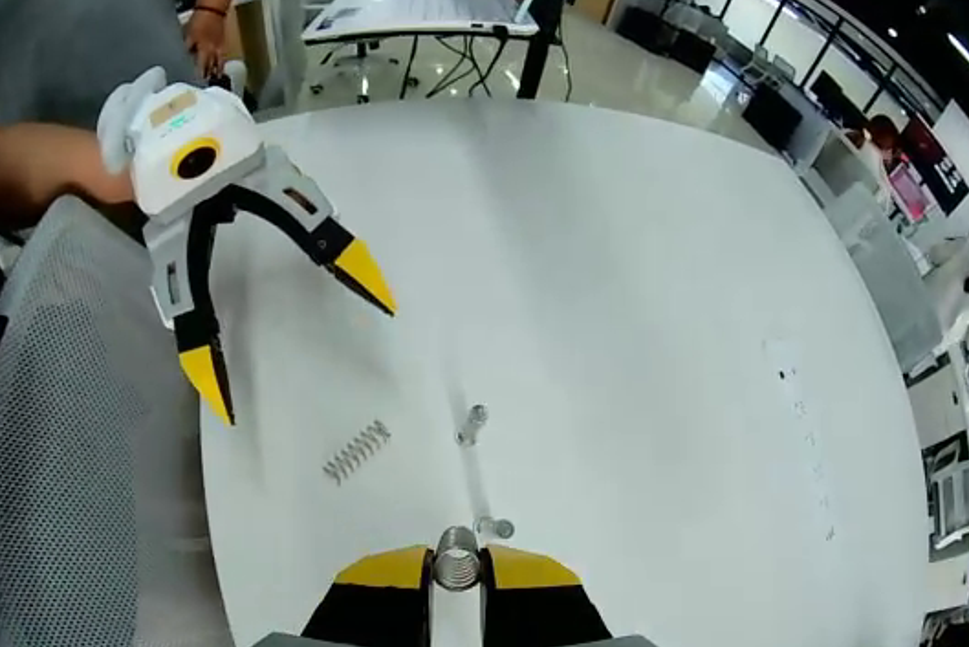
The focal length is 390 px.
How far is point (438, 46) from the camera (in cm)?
202.9
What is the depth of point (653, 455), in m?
0.281
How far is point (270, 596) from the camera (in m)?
0.221
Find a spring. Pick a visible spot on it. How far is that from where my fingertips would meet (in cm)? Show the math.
Where the fingertips would meet: pixel (454, 558), depth ≈ 12.5 cm
Spring: pixel (374, 437), depth ≈ 27.1 cm
Forward = object depth - fingertip depth = 27.1 - 12.5 = 14.6 cm
Right of the fingertips ≈ -5.3 cm
Down from the fingertips ≈ -2.2 cm
Distance = √(forward² + right² + down²) = √(14.6² + (-5.3)² + (-2.2)²) = 15.7 cm
